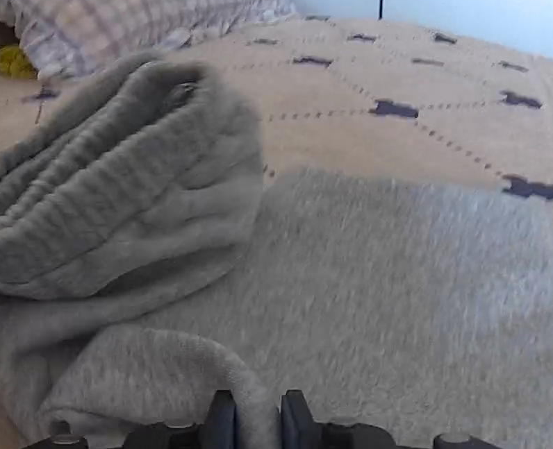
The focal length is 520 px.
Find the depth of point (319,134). 50.8 cm
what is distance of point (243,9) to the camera 105.9 cm
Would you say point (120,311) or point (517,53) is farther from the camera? point (517,53)
